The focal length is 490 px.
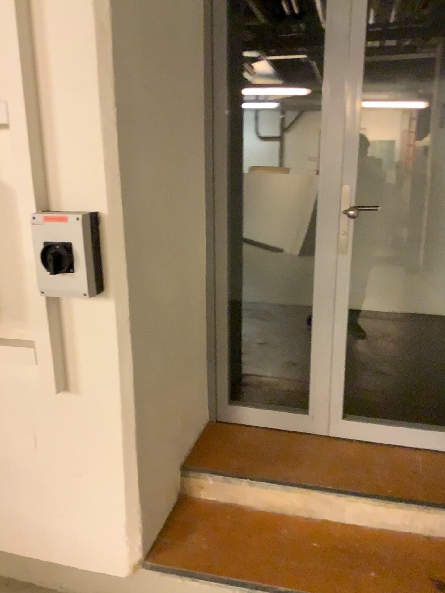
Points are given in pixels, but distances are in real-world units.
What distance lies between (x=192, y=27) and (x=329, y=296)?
47.7 inches

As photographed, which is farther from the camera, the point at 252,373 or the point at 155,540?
the point at 252,373

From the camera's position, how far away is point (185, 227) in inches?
78.4

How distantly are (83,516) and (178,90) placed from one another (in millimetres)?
1565

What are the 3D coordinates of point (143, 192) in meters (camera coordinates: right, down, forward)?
(-0.25, -0.31, 1.57)

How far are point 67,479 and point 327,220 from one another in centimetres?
138

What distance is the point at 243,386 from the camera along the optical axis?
9.32ft

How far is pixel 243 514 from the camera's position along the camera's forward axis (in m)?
1.95

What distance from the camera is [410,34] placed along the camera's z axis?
3707 mm

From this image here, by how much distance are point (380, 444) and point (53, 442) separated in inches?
55.9

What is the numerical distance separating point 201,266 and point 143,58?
0.95 meters

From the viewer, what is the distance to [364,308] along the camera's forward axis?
4340mm

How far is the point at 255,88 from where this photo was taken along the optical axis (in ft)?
13.3

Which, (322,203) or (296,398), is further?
(296,398)

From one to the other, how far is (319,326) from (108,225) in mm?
1139

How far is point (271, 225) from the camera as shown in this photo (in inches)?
168

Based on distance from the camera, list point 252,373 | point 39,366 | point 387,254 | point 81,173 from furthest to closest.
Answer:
point 387,254, point 252,373, point 39,366, point 81,173

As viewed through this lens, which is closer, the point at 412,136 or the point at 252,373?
the point at 252,373

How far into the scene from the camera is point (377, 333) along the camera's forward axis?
384 cm

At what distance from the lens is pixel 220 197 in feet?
7.31

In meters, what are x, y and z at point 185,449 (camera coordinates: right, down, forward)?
(-0.16, 0.70, 2.16)

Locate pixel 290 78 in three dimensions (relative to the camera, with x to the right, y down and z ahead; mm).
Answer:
(549, -1703, 3961)

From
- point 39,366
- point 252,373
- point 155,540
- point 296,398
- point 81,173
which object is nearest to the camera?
point 81,173
